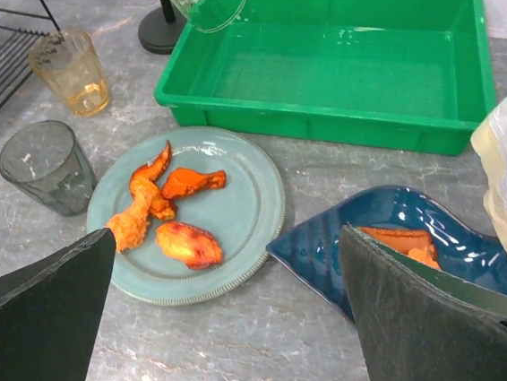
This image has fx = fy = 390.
Q1. If you push the blue dish at (379, 210) toward the centre of the photo, on which side of it are you, right or left?
A1. right

Q2. If this photo were printed on thin paper and viewed from the printed side, on which side would the blue dish at (379, 210) be: left or right?
A2. right

